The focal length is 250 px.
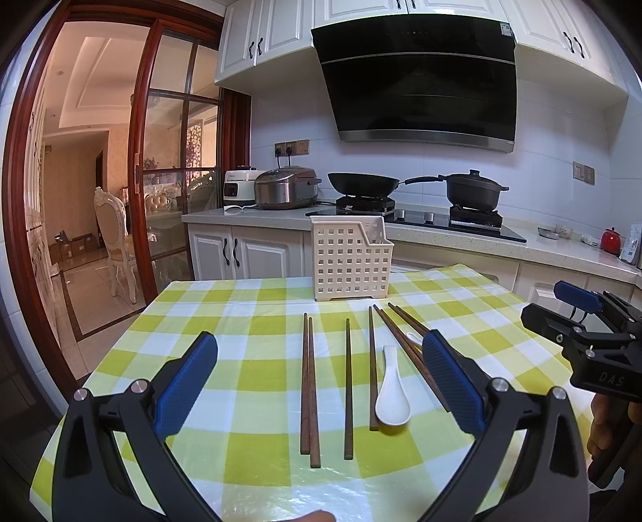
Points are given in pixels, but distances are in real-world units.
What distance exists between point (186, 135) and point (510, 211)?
192.7 cm

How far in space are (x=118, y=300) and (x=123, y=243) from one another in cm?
66.0

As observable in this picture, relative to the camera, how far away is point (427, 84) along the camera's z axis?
0.80 m

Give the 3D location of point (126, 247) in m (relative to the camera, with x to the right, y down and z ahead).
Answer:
(-1.744, -0.150, 1.733)

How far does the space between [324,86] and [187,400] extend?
162.4cm

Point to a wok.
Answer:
[362,183]

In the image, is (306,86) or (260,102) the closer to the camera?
(306,86)

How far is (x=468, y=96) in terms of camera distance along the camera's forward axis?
2.453ft

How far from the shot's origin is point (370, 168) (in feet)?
4.14

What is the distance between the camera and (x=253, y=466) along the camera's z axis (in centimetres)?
15.1

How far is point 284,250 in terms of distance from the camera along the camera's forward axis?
95.1 centimetres

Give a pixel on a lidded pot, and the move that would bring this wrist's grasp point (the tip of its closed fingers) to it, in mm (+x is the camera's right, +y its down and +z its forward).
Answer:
(475, 190), offset (556, -299, 599)

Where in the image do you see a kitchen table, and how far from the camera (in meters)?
(256, 385), 0.250 meters

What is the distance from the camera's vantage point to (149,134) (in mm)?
1014

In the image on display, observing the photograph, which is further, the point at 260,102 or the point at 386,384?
the point at 260,102

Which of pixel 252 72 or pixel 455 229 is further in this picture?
pixel 252 72

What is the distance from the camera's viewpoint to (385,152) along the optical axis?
1.20 metres

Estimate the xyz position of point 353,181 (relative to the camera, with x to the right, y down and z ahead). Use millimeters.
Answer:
(130, -324, 925)

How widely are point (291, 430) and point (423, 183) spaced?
4.107 feet

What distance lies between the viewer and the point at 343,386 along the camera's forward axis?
25.2 centimetres
